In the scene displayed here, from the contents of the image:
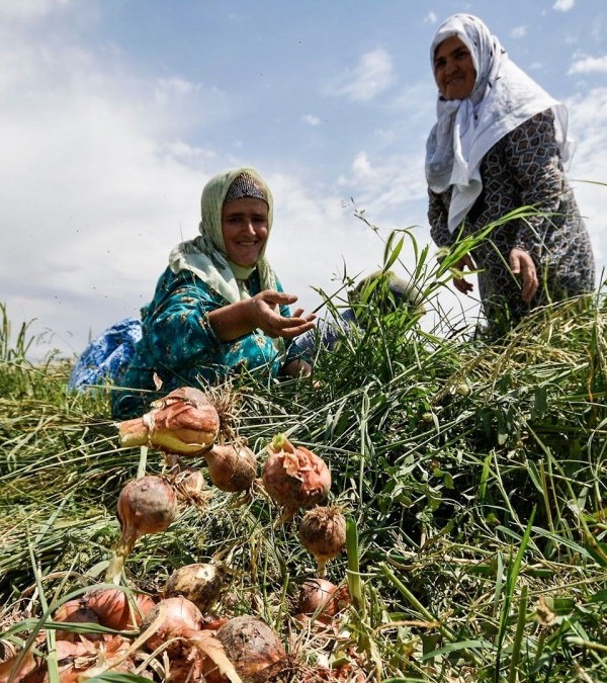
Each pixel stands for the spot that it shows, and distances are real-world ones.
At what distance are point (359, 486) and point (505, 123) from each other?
1716mm

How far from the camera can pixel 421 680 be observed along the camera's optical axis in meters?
0.51

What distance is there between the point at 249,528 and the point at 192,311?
1069 mm

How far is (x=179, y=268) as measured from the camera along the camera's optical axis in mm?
1982

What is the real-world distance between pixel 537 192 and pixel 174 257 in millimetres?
1277

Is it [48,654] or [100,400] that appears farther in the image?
[100,400]

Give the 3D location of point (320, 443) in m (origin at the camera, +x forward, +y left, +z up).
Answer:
(1.03, -0.03, -0.18)

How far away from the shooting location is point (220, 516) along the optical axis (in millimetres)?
918

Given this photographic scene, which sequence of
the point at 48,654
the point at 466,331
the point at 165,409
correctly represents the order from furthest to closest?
the point at 466,331 > the point at 165,409 > the point at 48,654

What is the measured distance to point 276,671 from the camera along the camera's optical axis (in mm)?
529

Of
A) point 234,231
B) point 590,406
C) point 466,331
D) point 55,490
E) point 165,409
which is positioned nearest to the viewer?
point 165,409

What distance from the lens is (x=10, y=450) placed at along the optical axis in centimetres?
156

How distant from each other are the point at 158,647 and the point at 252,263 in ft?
6.13

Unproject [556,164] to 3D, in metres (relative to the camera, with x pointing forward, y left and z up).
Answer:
(2.07, -0.89, 0.62)

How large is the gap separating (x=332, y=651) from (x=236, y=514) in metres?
0.34

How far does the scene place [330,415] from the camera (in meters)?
1.07

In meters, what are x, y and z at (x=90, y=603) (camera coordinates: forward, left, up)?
(0.59, 0.21, -0.26)

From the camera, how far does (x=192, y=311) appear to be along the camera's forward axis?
1817 mm

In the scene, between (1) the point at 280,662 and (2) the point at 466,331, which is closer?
(1) the point at 280,662

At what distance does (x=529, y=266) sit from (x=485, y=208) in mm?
411

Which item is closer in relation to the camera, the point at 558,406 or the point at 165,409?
the point at 165,409

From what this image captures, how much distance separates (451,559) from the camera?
0.76m

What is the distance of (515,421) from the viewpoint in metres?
1.01
